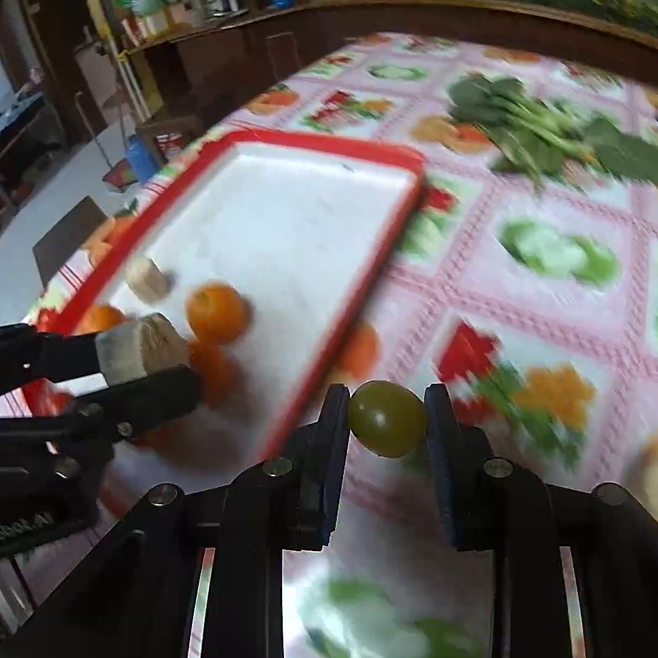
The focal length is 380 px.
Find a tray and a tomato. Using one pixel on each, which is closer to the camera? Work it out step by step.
Tray: pixel (294, 218), depth ≈ 27.4 cm
Tomato: pixel (386, 416), depth ≈ 10.7 cm
Compare the depths: 10.7 < 27.4
Answer: tomato
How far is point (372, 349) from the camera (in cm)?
20.7
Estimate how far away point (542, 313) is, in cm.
20.8
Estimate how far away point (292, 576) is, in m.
0.138
